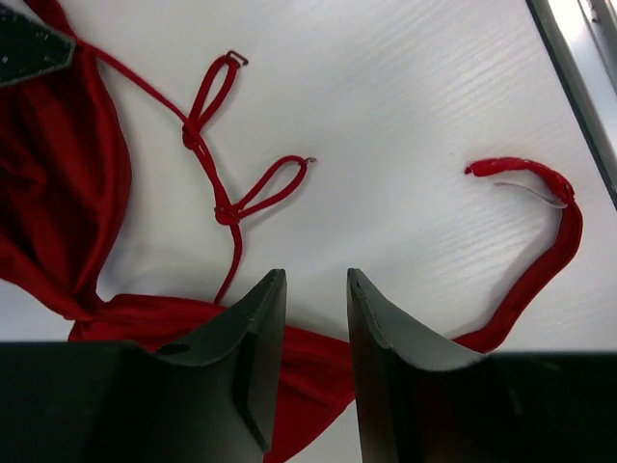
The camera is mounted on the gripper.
Distance of the strap located at (566, 243) from the lens, in centimetres? Round it. Leave out the unit.
Answer:
18
Tell me if point (372, 418) is nearer to the camera than 3 centimetres.
Answer:
no
Would you say point (514, 380) sits under 7 centimetres away from the camera?
Answer:
yes
What distance is point (233, 41) from the camera at, in centimetres? Round it. Leave out the unit.
Answer:
18
